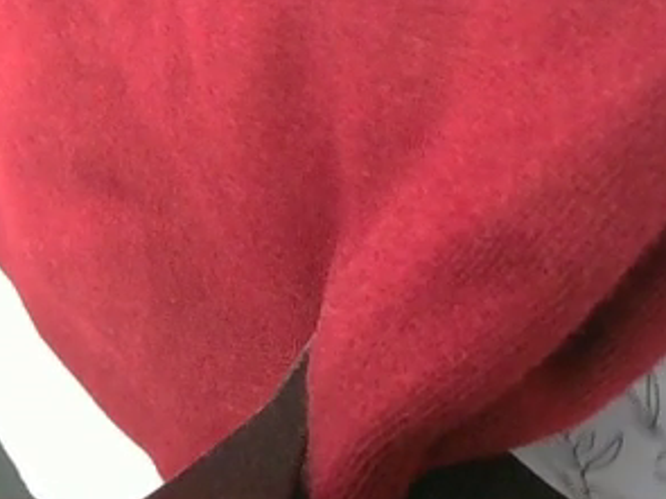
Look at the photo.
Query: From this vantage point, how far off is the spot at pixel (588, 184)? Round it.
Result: About 8 cm from the camera.
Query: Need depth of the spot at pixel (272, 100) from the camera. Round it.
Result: 12 cm or so.
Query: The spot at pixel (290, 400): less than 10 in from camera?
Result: yes
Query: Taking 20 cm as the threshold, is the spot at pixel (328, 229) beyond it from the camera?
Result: no
